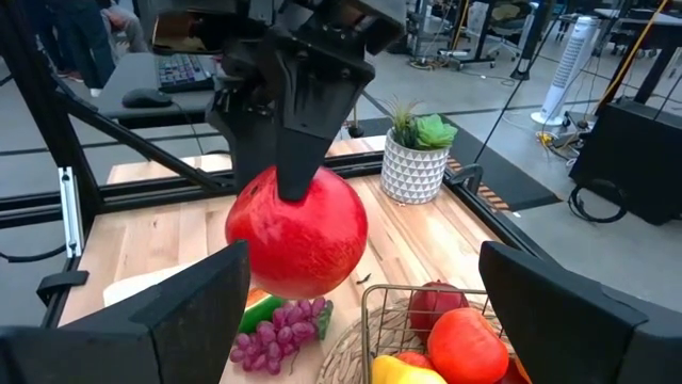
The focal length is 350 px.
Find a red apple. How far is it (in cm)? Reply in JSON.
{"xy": [304, 235], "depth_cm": 17.7}
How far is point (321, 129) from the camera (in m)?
0.180
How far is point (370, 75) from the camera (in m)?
0.185
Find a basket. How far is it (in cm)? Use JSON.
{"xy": [379, 335], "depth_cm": 45.0}
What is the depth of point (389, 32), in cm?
17.8
